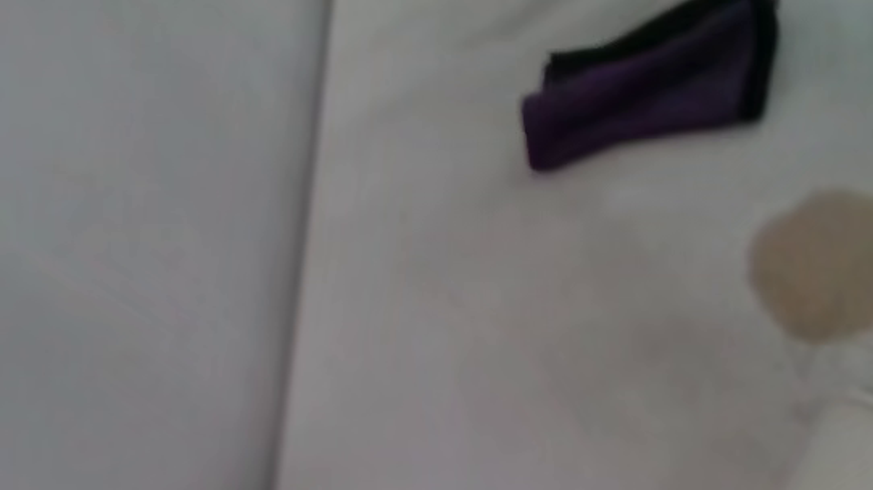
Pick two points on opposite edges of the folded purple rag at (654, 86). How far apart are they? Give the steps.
Physical span ~ 13.2 cm
Edge pixels: (529, 161), (777, 14)
Span in the image = sqrt((777 - 529)**2 + (161 - 14)**2) = 288 px
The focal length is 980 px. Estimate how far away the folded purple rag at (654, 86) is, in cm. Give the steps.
Depth = focal length * physical span / span in the image = 980 * 13.2 / 288 = 44.9 cm
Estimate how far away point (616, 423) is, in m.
0.417
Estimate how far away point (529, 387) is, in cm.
45.1
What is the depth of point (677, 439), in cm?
39.8
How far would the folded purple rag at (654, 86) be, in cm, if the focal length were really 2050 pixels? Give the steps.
Depth = focal length * physical span / span in the image = 2050 * 13.2 / 288 = 94.0 cm
